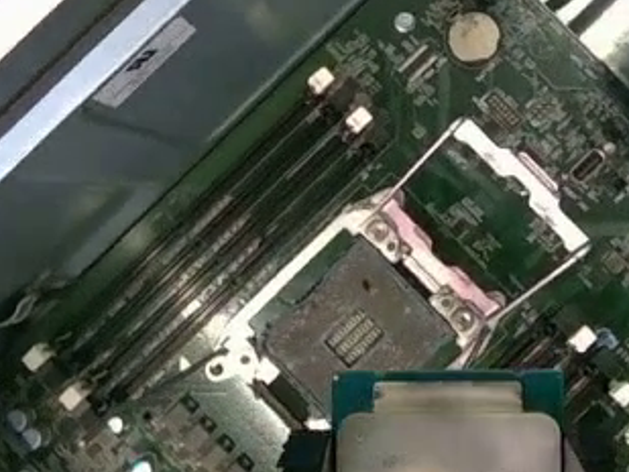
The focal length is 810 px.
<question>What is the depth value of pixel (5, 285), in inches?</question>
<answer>About 11.5 in from the camera.</answer>
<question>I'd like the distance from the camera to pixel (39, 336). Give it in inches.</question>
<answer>Around 13.0 in.</answer>
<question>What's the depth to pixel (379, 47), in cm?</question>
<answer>Roughly 31.2 cm.</answer>
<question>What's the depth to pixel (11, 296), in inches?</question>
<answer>Depth: 12.0 in.</answer>
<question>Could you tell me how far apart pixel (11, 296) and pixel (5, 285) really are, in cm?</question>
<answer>Roughly 1.4 cm in a straight line.</answer>
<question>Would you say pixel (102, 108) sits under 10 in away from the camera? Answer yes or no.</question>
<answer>Yes</answer>
